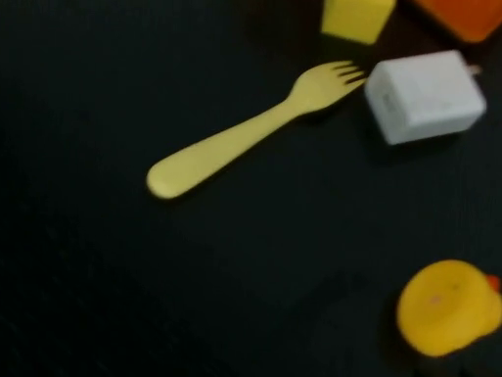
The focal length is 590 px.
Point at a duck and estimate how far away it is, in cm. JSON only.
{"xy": [451, 306], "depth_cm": 29.9}
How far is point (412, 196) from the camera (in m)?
0.364
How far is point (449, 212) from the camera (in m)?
0.364
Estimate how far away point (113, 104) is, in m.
0.352
